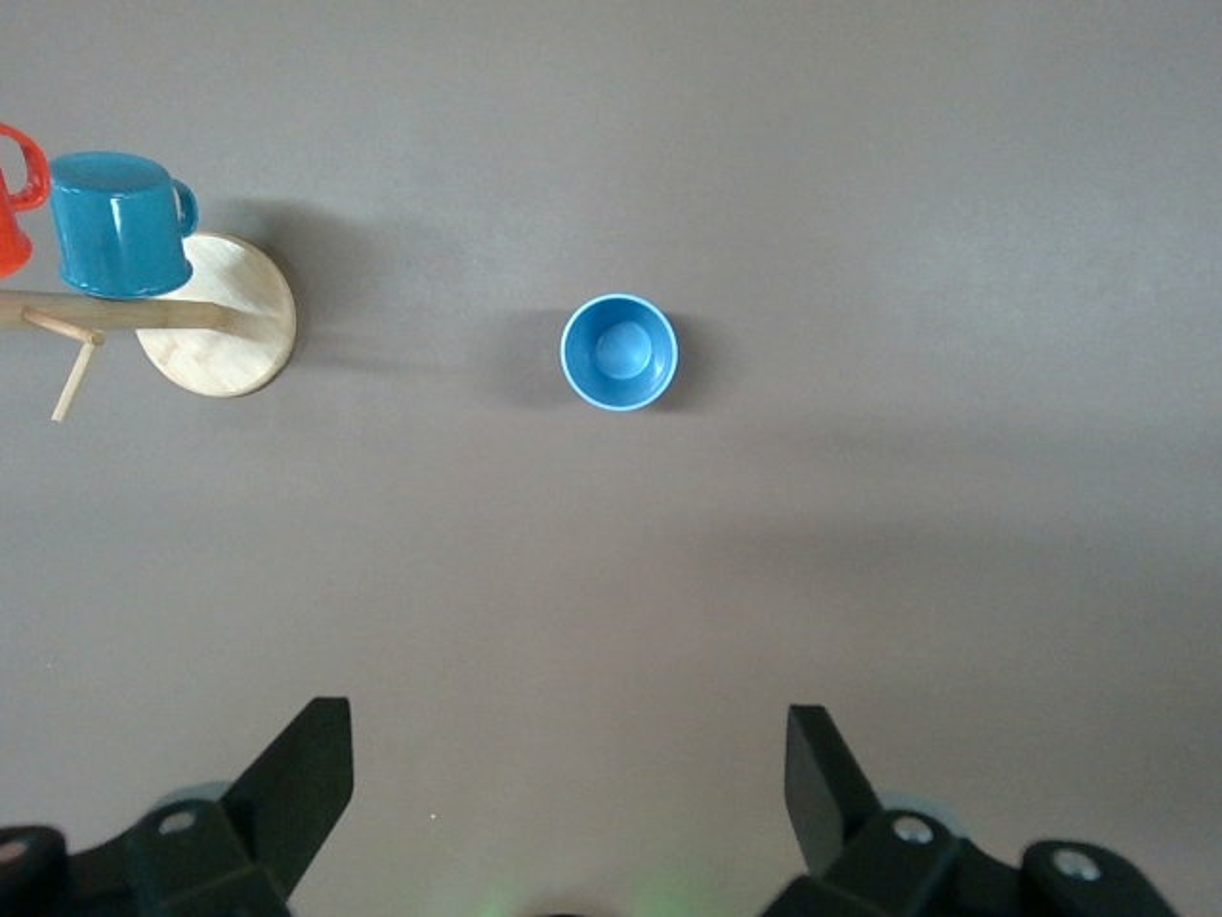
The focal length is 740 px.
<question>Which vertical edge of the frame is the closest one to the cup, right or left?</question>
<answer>left</answer>
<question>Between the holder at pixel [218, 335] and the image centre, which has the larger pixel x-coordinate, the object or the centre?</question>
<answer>the centre</answer>
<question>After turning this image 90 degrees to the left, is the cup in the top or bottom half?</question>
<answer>bottom</answer>
